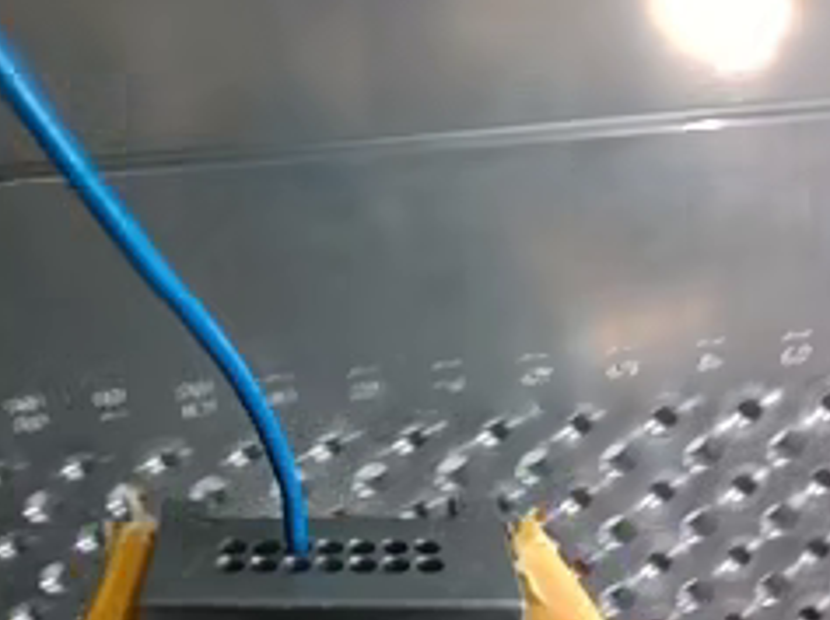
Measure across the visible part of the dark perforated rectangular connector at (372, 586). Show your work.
Actual size ≈ 4.0 cm
Endpoints: (145, 586), (520, 586)
Apparent size = 520 - 145 = 375 px
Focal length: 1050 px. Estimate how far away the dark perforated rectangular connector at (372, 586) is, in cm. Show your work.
Depth = focal length × actual size / apparent size = 1050 × 4.0 / 375 = 11.2 cm
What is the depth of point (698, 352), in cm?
24.5
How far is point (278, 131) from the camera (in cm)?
22.2
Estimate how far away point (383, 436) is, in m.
0.251
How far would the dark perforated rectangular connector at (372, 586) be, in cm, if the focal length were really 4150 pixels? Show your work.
Depth = focal length × actual size / apparent size = 4150 × 4.0 / 375 = 44.3 cm
